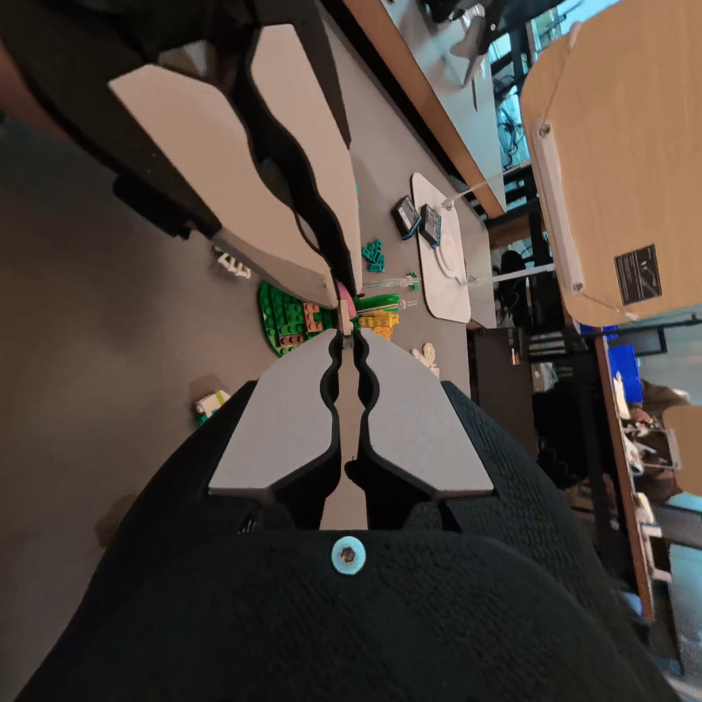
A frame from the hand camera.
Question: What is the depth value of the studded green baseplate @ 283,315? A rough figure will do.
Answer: The camera is 23 centimetres from the studded green baseplate @ 283,315.

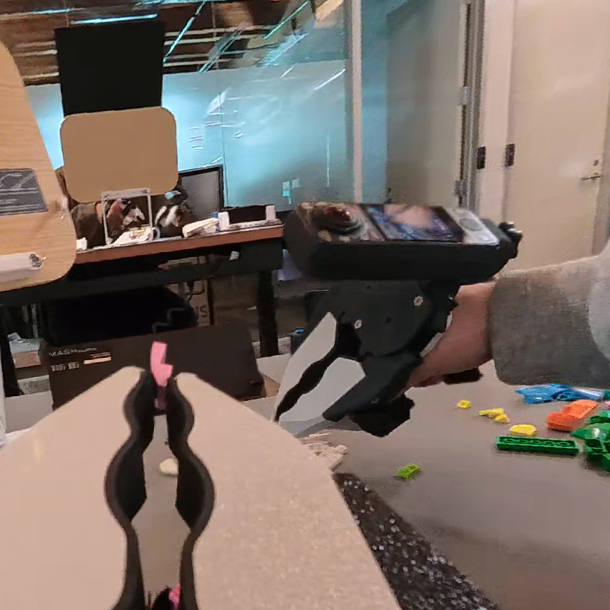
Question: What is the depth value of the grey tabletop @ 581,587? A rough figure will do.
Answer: The camera is 28 centimetres from the grey tabletop @ 581,587.

